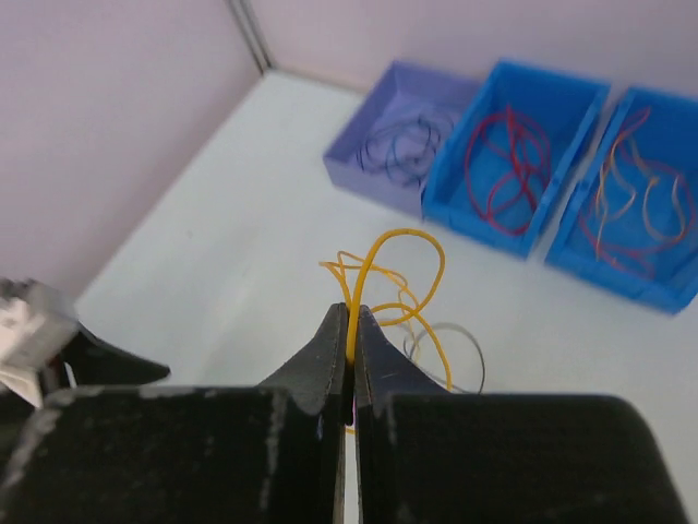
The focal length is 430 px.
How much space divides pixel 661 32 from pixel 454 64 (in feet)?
0.876

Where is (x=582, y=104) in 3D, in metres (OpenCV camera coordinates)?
(0.312, -0.218, 0.575)

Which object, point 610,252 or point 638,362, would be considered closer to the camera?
point 638,362

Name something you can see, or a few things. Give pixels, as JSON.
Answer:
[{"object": "red cables", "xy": [507, 153]}]

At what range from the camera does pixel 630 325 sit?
0.511 m

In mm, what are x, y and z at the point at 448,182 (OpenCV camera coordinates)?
(133, -115, 598)

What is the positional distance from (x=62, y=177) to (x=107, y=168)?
0.072 m

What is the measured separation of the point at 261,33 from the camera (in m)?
0.825

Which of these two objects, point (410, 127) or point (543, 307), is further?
point (410, 127)

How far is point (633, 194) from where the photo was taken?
0.580 metres

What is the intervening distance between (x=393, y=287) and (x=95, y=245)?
1.733ft

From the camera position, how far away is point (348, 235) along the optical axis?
0.646 meters

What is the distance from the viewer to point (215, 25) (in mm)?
764

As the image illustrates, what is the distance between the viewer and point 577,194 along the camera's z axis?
0.482 meters

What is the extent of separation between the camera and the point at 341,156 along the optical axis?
672mm

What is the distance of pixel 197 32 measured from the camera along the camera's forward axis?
29.13 inches

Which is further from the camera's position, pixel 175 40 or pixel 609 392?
pixel 175 40

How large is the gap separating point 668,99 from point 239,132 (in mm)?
660
